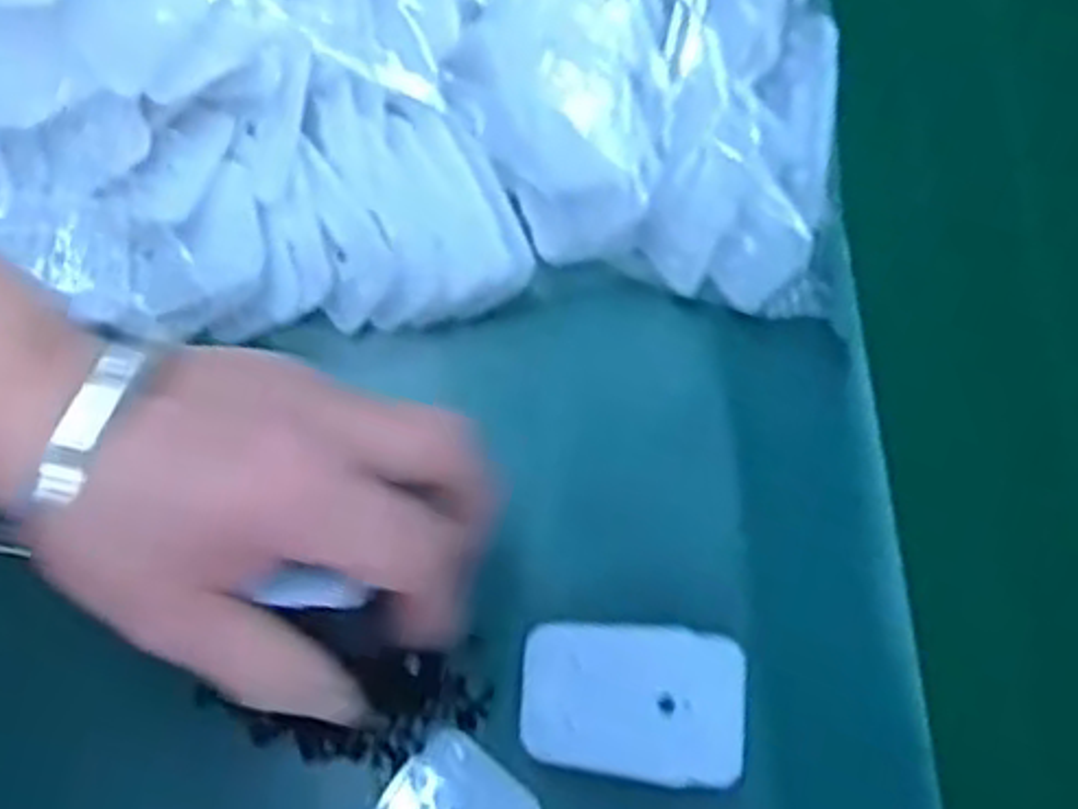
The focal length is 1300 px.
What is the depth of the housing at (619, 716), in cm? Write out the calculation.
Edge pixels: (519, 706), (746, 706)
Physical span ~ 7.1 cm
Span in the image = 746 - 519 = 227 px
Distance = focal length * physical span / span in the image = 1300 * 7.1 / 227 = 40.7 cm
